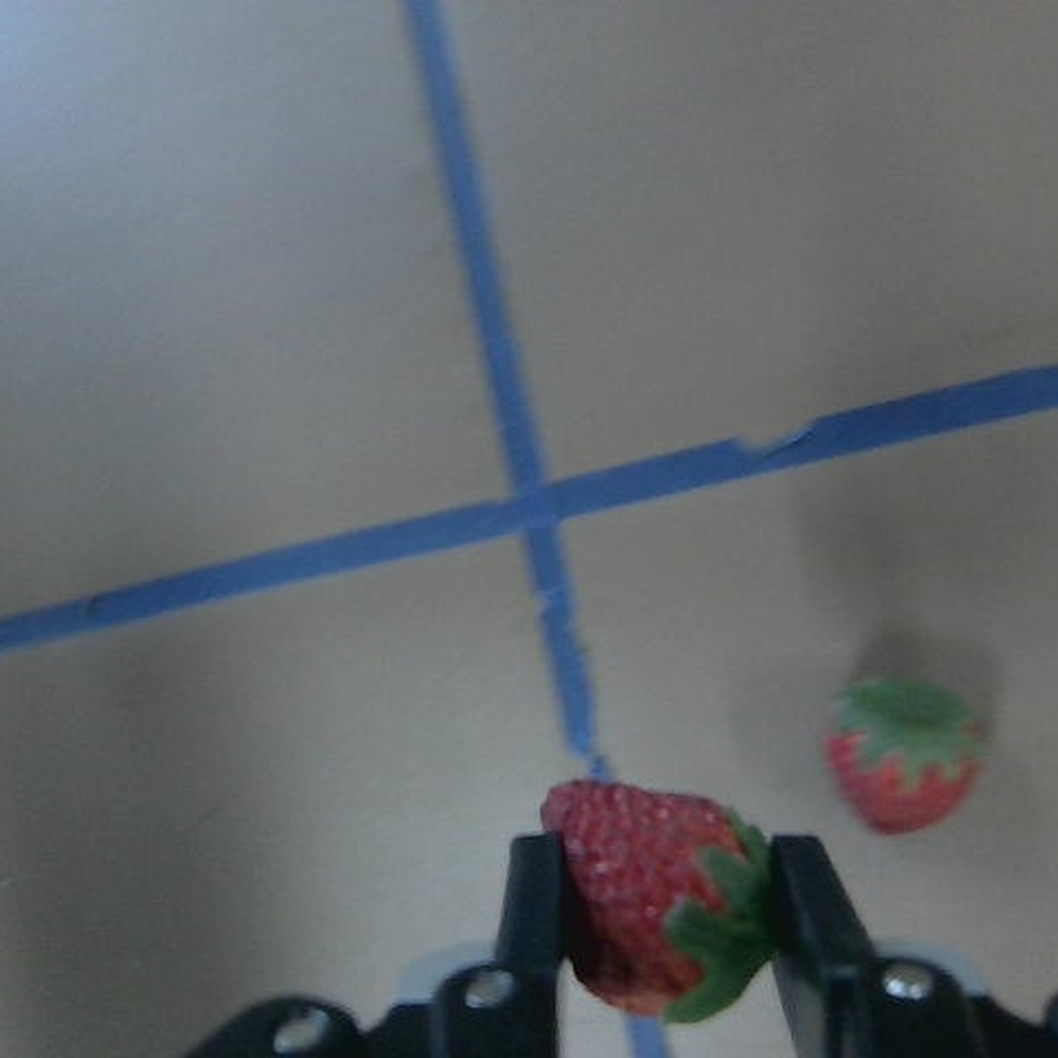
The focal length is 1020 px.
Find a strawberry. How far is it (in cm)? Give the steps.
Pixel: (671, 935)
Opposite edges: (580, 904), (767, 894)
Size in the image = √((767 − 580)² + (904 − 894)²) = 187 px
Physical size ≈ 2.7 cm
Distance = focal length × physical size / size in the image = 1020 × 2.7 / 187 = 14.7 cm
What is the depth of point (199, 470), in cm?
28.4
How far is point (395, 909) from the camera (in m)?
0.265
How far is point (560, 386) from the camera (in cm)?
25.5
